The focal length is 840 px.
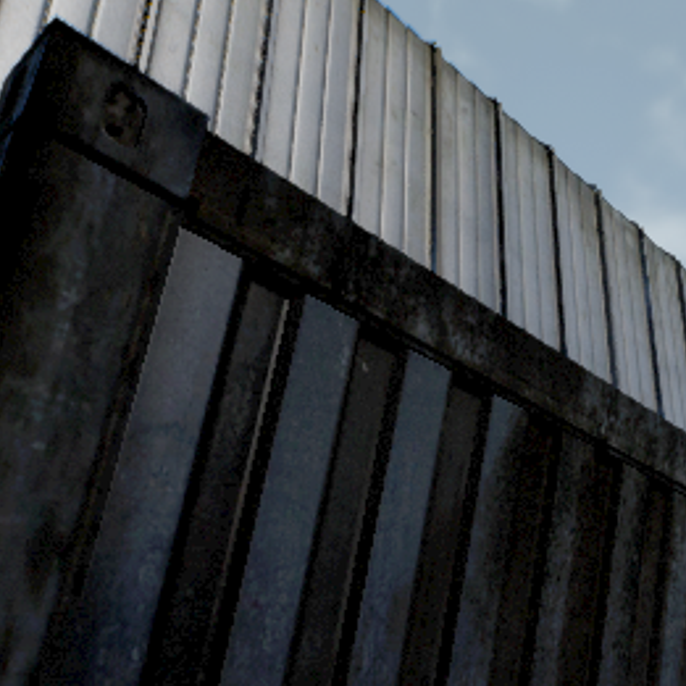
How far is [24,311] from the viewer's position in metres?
1.37

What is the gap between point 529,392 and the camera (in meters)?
2.17

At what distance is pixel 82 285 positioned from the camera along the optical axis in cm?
143

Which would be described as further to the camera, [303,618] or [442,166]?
[442,166]

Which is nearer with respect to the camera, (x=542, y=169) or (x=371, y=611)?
(x=371, y=611)

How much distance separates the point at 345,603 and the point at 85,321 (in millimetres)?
779

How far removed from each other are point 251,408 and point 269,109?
9.27 metres

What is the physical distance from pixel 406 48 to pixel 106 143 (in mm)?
12352

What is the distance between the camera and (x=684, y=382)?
1576 cm

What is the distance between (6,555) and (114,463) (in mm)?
220

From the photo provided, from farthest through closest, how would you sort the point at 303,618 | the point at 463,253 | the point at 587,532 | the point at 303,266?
the point at 463,253, the point at 587,532, the point at 303,266, the point at 303,618

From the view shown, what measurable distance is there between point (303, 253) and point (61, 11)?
26.8 feet

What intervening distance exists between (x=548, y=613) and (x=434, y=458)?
56 centimetres

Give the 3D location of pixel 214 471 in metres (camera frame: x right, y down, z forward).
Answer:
(-0.24, 0.25, 1.60)

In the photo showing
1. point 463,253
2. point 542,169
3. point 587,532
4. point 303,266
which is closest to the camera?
point 303,266

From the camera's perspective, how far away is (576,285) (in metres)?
14.2

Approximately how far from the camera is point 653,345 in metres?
15.2

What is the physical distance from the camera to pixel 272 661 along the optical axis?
157 cm

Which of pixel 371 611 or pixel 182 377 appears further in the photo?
pixel 371 611

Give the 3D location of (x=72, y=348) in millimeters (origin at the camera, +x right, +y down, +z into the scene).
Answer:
(-430, 17, 1399)

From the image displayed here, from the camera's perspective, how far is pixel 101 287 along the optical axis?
4.76 feet

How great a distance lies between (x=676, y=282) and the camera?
56.4 feet

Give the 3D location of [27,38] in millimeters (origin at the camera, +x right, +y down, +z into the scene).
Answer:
(-2870, -2728, 8531)
